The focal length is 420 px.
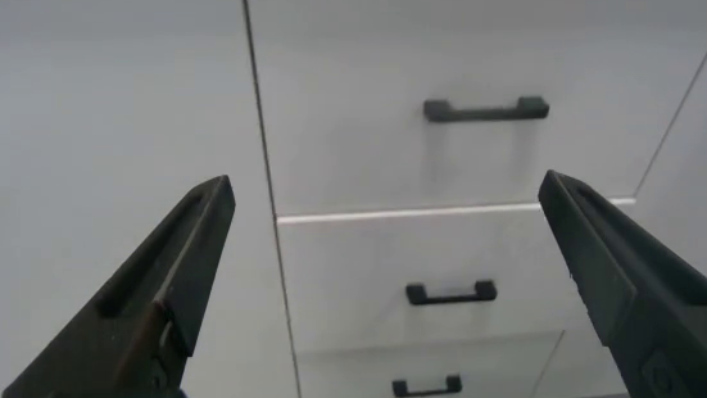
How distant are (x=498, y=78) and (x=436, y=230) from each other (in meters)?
0.167

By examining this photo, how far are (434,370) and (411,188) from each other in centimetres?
34.3

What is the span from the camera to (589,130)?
1.315ft

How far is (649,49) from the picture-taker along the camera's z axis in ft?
1.176

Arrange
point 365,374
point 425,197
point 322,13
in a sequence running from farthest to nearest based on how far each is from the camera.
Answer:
point 365,374, point 425,197, point 322,13

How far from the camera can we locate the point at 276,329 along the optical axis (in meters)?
0.519

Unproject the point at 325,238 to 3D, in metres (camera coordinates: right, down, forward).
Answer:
(-0.030, 0.041, 0.437)

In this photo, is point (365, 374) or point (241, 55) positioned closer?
point (241, 55)

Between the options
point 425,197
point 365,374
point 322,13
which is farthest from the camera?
point 365,374

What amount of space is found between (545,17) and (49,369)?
374 millimetres

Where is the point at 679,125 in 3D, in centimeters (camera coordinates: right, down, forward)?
(32.2, -7.3, 41.0)

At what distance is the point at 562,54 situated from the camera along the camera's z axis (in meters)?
0.352

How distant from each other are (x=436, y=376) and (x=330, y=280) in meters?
0.283

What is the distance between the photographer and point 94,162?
358 millimetres

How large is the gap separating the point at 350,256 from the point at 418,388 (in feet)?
1.055

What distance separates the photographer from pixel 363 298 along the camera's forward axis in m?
0.502

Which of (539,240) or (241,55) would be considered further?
(539,240)

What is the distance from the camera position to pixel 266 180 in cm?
39.1

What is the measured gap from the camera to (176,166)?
0.370 metres

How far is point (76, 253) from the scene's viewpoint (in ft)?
1.354

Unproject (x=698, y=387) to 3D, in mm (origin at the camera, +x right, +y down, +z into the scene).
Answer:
(59, 32, 70)

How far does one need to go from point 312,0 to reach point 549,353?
1.973ft

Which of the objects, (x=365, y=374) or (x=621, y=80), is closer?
(x=621, y=80)
